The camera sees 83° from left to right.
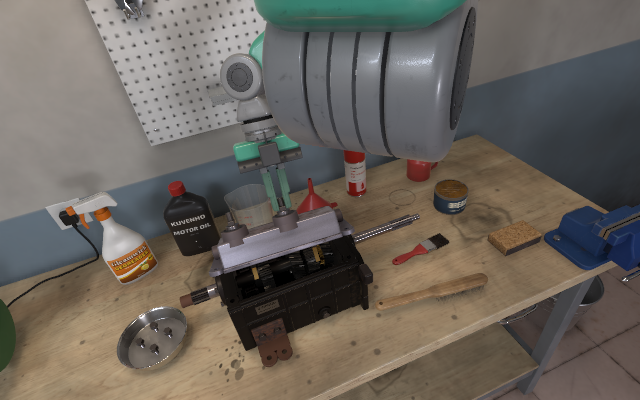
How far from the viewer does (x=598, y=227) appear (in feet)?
2.595

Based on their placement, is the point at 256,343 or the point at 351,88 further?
the point at 256,343

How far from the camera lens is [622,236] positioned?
0.760 m

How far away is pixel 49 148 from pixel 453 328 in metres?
1.033

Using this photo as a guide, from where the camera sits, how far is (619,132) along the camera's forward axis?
5.703ft

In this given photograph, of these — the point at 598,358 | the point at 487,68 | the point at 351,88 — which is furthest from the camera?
the point at 598,358

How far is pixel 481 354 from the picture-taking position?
1.377m

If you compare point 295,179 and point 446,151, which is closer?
point 446,151

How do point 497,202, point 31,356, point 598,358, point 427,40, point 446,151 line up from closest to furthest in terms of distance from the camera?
1. point 427,40
2. point 446,151
3. point 31,356
4. point 497,202
5. point 598,358

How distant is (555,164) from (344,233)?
1489 millimetres

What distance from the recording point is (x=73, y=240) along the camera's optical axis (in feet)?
3.393

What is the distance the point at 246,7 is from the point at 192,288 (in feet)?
2.321

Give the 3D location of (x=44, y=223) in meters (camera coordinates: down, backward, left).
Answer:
(0.064, -0.978, 0.746)

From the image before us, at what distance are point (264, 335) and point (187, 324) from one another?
8.97 inches

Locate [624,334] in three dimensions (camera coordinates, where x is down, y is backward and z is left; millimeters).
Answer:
(604, -1621, -1367)

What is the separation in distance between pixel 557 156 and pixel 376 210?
110.3 centimetres

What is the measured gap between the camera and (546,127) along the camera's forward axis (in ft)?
4.989

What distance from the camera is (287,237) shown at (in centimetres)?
65.3

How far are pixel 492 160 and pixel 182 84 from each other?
1.005 meters

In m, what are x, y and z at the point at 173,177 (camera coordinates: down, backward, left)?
(-0.065, -1.039, 0.422)

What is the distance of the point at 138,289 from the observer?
3.148 feet

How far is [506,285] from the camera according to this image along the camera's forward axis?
841mm

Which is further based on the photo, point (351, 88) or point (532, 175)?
point (532, 175)
